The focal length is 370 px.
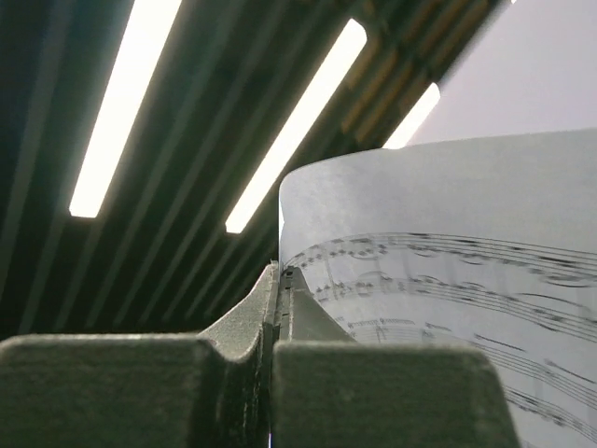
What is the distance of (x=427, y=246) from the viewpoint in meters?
0.177

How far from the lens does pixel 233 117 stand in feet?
6.630

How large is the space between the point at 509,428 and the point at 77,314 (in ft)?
8.397

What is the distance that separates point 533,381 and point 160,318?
8.936 feet

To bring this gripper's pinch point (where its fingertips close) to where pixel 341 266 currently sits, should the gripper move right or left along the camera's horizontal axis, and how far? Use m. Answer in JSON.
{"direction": "right", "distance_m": 0.027}

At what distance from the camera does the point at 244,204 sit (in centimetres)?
238.9

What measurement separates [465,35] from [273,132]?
4.759 feet

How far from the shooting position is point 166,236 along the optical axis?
2182mm

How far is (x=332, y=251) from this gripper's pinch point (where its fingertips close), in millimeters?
41

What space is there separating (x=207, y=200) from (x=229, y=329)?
2.224 m

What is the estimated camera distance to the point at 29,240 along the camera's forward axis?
5.657 feet

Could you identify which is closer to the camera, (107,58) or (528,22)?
(528,22)

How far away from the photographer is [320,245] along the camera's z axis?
7.08 inches

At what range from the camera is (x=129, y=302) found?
2.264 meters

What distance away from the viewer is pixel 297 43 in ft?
6.386

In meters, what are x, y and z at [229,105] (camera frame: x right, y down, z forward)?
(-0.383, -0.666, 1.966)

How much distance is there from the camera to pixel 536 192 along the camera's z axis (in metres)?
0.160

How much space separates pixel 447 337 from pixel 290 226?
0.094 m

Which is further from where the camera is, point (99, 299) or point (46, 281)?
point (99, 299)

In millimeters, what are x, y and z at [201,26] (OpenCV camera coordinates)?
(-458, -925, 1661)

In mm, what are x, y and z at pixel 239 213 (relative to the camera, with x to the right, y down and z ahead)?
(-405, -100, 2405)

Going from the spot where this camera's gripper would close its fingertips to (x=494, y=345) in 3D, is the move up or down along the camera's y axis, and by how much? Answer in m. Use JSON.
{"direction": "down", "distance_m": 0.036}

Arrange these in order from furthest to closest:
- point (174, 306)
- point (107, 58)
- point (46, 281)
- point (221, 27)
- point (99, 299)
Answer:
point (174, 306)
point (99, 299)
point (46, 281)
point (221, 27)
point (107, 58)

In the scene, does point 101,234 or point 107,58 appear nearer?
point 107,58

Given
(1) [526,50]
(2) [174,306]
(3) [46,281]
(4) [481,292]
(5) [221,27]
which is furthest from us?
(2) [174,306]

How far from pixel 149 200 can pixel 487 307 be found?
77.88 inches

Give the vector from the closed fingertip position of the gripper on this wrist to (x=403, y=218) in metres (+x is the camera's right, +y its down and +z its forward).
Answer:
(0.057, -0.023, 0.030)
